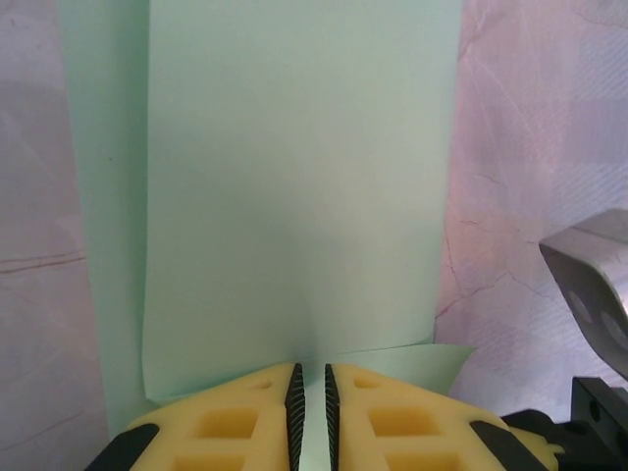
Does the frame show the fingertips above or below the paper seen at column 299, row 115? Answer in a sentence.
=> The fingertips appear below the paper seen at column 299, row 115 in the frame.
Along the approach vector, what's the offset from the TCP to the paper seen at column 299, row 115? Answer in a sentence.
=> Only counting the approach direction, the paper seen at column 299, row 115 is forward of the fingertip plane by 1.8 centimetres.
